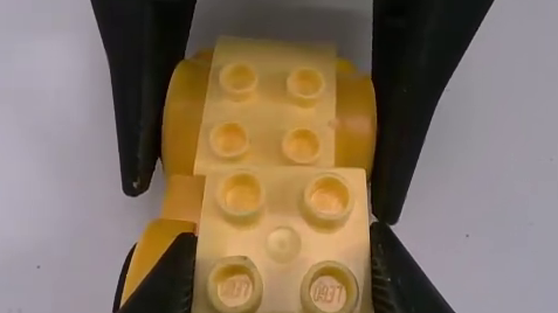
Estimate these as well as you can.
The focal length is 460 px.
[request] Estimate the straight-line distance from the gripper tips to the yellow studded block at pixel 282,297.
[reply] 1.5cm.
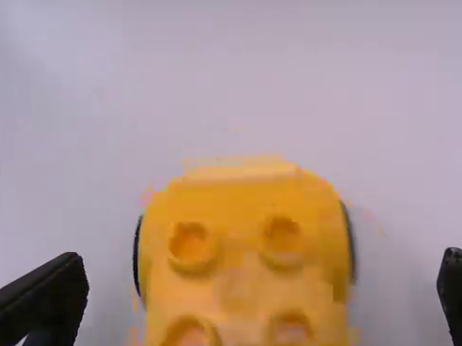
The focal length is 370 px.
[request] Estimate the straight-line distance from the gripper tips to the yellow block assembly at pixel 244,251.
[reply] 1.6cm.
